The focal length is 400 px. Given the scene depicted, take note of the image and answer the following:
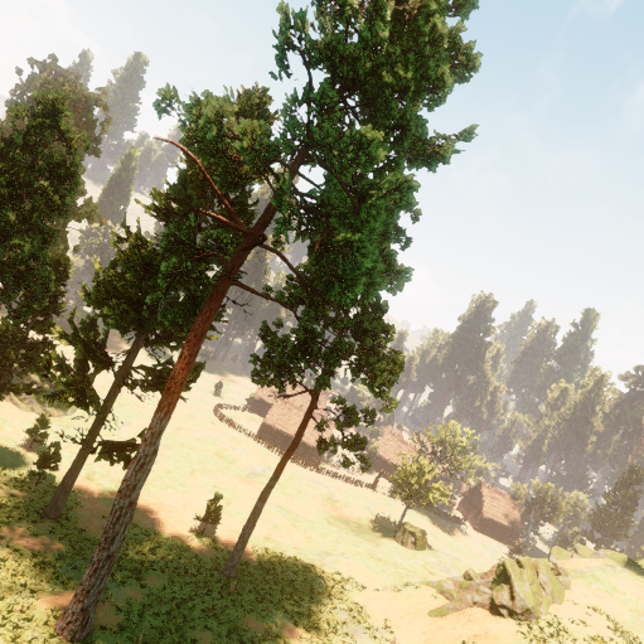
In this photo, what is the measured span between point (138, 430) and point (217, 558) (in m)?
25.8

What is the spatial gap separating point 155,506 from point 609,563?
39192mm

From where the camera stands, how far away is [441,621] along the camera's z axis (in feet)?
90.0

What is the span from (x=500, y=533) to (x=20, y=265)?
8477 centimetres

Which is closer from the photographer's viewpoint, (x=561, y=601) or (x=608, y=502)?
(x=561, y=601)

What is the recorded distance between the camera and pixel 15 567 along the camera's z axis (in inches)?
842

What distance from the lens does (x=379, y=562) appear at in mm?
39160

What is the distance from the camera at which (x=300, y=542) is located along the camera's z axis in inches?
1553

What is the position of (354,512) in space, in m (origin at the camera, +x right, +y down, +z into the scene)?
(4.38, 25.92, 55.11)

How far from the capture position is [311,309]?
1003 inches

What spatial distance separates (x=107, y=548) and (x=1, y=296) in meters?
15.4

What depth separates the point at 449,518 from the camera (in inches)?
2900

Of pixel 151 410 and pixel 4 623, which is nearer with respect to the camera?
pixel 4 623

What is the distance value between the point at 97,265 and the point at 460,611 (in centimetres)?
3289

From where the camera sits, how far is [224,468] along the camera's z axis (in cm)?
5121

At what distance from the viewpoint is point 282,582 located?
30.0 meters

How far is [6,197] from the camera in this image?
68.7 ft

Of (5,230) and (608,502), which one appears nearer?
(5,230)

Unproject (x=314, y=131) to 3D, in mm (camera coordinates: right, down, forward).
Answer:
(-359, -8380, 17718)

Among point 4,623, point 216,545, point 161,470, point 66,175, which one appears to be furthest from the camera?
point 161,470

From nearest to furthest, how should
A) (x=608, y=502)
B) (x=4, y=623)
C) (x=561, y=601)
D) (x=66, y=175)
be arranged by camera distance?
(x=4, y=623), (x=66, y=175), (x=561, y=601), (x=608, y=502)

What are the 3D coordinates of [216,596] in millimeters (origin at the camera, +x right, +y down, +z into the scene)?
(-6604, 17056, 25080)

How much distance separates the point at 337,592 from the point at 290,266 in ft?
83.1
